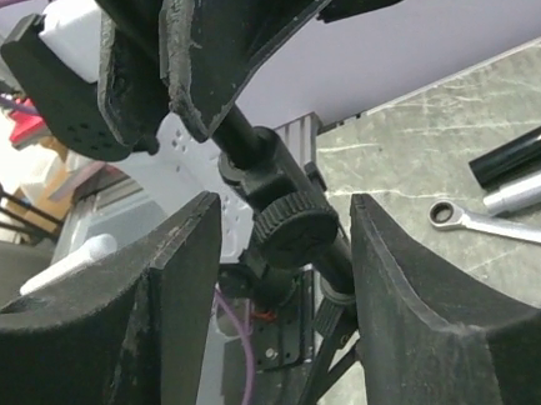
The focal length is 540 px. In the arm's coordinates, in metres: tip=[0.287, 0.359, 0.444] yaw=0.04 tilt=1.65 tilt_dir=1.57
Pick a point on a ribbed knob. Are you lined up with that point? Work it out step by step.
Ribbed knob: at (297, 226)
Going straight down, the gripper lands at: (283, 201)
Offset right in the image ≈ 0.008 m
Offset up in the image ≈ -0.012 m
Image right, in the arm's axes = (cos(yaw), sin(yaw)) = (cos(0.04), sin(0.04)) = (0.999, 0.040)
Image up, in the arm's axes = (-sin(yaw), cos(yaw)) = (-0.040, 0.999)
Move = offset right * image right + offset up * image up = 0.008 * (0.999, 0.040) + (-0.012) * (-0.040, 0.999) = (0.008, -0.012) m
Goal = tip + move = (0.287, 0.359) + (0.008, -0.012) = (0.295, 0.347) m
Distance to move = sqrt(0.008^2 + (-0.012)^2) = 0.014 m
Lined up (within 0.02 m)? 0.014 < 0.02, so yes
